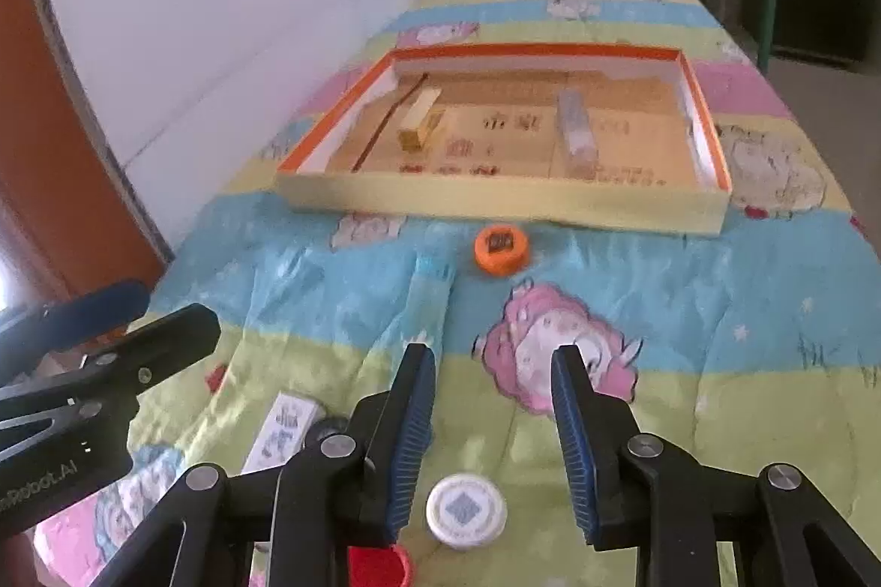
[request] Which sits in front relative to the camera, the white cap at (x=466, y=511) or the orange cap at (x=502, y=250)?
[reply] the white cap
[request] For my lab report, what is the width of the orange cap at (x=502, y=250) (millimetres)?
[reply] about 31 mm
